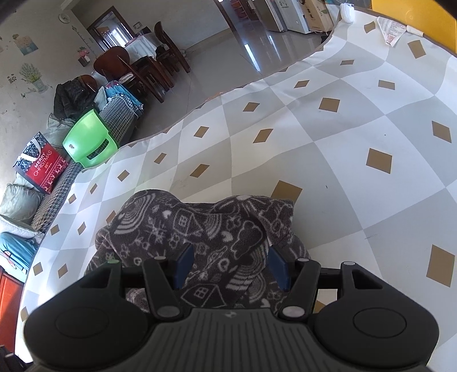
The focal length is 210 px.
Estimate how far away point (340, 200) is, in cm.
26.8
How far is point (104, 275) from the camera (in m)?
0.08
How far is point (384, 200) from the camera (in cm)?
23.6
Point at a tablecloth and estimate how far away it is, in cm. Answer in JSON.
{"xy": [328, 137], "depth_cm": 34.5}
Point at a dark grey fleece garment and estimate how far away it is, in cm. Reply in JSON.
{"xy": [199, 225], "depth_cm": 23.4}
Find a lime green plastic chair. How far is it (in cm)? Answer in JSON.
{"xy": [90, 141], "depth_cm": 84.7}
